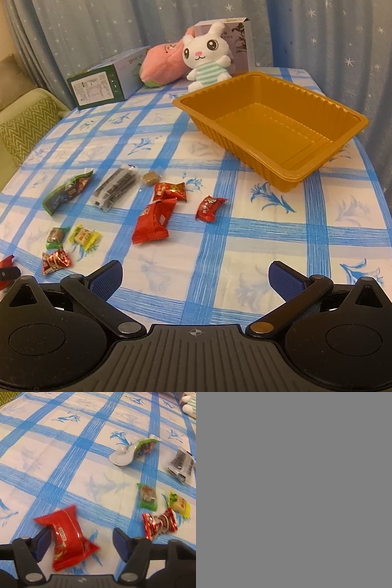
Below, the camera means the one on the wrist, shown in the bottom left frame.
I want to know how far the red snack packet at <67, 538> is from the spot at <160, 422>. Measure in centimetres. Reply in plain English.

distance from the red snack packet at <67, 538> to the spot at <160, 422> is roughly 38.0 cm

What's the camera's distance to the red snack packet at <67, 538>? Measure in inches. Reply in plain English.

Looking through the camera, the red snack packet at <67, 538> is about 5.9 in away.

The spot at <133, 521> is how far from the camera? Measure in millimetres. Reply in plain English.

The spot at <133, 521> lies at roughly 204 mm from the camera.

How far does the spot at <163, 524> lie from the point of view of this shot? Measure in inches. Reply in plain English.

The range from the camera to the spot at <163, 524> is 7.7 in.

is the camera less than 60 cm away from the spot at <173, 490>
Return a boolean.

True

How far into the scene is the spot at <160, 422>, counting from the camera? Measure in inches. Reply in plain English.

Along the camera's viewing axis, the spot at <160, 422> is 15.1 in out.

